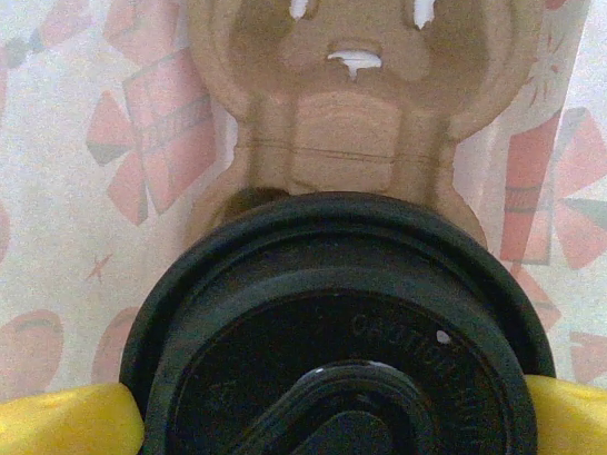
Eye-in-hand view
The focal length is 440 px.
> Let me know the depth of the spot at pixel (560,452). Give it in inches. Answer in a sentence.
Seen from the camera, the spot at pixel (560,452) lies at a depth of 2.7 in.
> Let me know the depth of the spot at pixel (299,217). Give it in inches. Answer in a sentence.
Seen from the camera, the spot at pixel (299,217) lies at a depth of 3.5 in.
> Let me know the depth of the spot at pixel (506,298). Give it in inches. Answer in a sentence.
Seen from the camera, the spot at pixel (506,298) lies at a depth of 3.6 in.
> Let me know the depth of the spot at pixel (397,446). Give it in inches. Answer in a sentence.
Seen from the camera, the spot at pixel (397,446) lies at a depth of 3.1 in.
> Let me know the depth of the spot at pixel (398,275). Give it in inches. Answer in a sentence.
Seen from the camera, the spot at pixel (398,275) lies at a depth of 2.9 in.
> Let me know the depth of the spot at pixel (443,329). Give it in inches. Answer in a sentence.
Seen from the camera, the spot at pixel (443,329) lies at a depth of 2.9 in.
